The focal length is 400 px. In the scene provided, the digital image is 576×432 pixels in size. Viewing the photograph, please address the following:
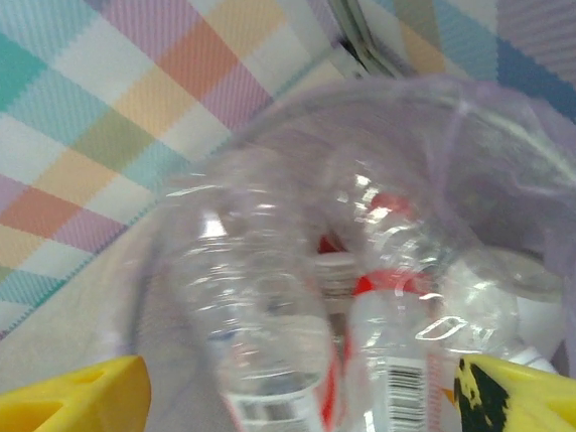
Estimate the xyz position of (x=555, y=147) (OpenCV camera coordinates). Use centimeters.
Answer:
(11.0, -2.8, 16.0)

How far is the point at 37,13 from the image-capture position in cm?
43.9

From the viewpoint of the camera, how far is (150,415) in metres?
0.217

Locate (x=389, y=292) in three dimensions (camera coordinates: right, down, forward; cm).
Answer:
(5.8, 4.4, 22.3)

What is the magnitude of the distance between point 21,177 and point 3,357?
1.323 feet

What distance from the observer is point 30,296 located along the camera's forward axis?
751mm

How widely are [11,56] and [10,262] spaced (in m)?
0.372

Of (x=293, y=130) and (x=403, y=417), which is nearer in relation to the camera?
(x=403, y=417)

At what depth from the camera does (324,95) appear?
0.762 feet

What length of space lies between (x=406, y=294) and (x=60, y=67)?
1.608ft

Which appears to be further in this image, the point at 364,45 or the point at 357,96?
the point at 364,45

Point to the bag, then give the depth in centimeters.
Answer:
(541, 185), 16.8 centimeters

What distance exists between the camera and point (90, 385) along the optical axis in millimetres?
75

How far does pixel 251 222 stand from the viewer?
7.17 inches

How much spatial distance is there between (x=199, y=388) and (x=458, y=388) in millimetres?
207

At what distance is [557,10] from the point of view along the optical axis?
25.0 centimetres

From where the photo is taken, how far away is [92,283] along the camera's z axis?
70.1cm

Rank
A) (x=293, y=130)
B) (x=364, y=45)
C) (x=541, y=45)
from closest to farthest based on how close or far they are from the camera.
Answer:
(x=293, y=130)
(x=541, y=45)
(x=364, y=45)

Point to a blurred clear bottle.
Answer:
(264, 336)
